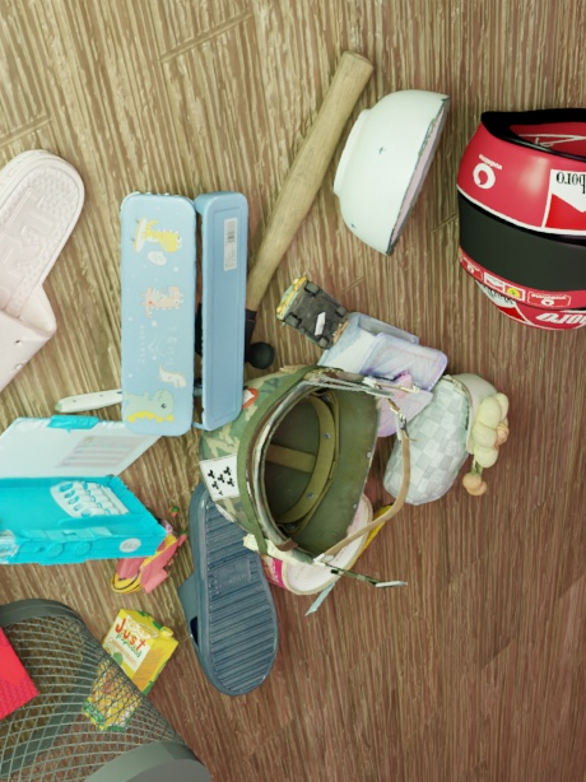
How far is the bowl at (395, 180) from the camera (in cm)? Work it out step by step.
Opposite edges: (428, 91), (364, 244)
Physical size ≈ 15.4 cm
Size in the image = √((428 − 364)² + (244 − 91)²) = 166 px
Focal length ≈ 1170 px
Distance from the camera = focal length × physical size ÷ size in the image = 1170 × 15.4 ÷ 166 = 108.5 cm
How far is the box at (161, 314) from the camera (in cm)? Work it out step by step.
Opposite edges: (177, 195), (177, 436)
Physical size ≈ 20.6 cm
Size in the image = 436 − 195 = 241 px
Distance from the camera = focal length × physical size ÷ size in the image = 1170 × 20.6 ÷ 241 = 100.0 cm
